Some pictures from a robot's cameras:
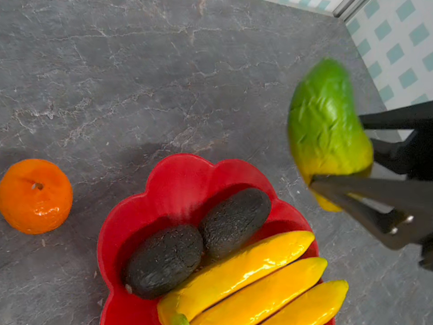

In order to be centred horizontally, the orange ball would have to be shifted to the right.
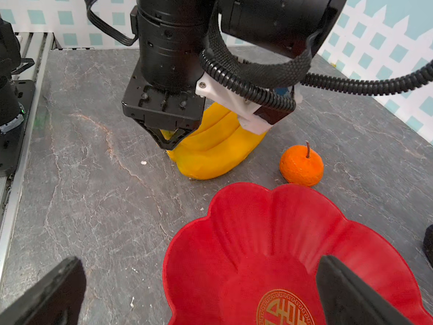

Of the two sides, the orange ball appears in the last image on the right.
